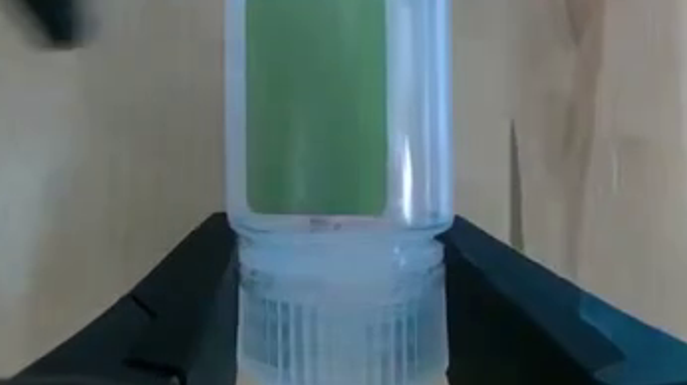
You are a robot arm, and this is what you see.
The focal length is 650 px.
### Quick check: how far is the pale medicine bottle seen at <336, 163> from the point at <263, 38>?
1.9 centimeters

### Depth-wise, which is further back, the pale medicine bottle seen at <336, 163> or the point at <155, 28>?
the point at <155, 28>

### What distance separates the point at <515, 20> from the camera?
13.9 centimeters

